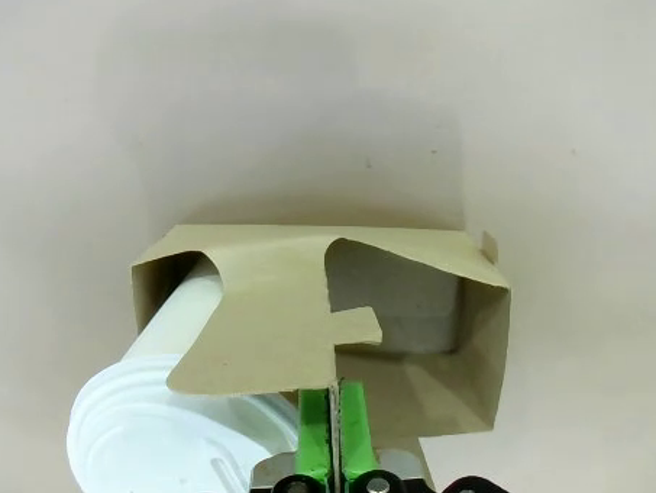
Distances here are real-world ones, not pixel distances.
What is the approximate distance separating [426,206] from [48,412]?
1.023 feet

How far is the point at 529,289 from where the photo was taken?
327 millimetres

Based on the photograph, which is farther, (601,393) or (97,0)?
(601,393)

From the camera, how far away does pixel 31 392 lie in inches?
13.48

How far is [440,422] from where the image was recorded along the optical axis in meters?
0.271

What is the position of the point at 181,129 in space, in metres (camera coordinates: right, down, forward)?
(-0.085, -0.070, 0.296)

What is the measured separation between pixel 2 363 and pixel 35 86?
20.5 cm

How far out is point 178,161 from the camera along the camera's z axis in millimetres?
301

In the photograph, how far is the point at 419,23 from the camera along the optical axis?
0.283 metres

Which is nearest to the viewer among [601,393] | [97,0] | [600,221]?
[97,0]

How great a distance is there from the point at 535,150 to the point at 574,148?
28 millimetres

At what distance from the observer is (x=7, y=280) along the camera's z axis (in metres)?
0.319

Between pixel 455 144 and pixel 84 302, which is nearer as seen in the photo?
pixel 455 144

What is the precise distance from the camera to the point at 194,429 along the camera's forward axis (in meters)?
0.172

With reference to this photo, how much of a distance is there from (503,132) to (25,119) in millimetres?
296

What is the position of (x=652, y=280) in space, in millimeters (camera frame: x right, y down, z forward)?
(232, 20, 327)

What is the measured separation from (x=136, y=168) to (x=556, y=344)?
0.299 meters

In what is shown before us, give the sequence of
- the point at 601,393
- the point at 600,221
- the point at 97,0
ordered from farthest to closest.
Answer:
the point at 601,393 → the point at 600,221 → the point at 97,0

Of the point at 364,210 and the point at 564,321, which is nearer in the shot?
the point at 364,210

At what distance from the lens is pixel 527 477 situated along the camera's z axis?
0.370m

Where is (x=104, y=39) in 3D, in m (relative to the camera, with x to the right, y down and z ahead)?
(-0.131, -0.126, 0.280)

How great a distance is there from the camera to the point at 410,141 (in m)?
0.301

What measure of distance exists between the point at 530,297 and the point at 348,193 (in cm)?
13.9
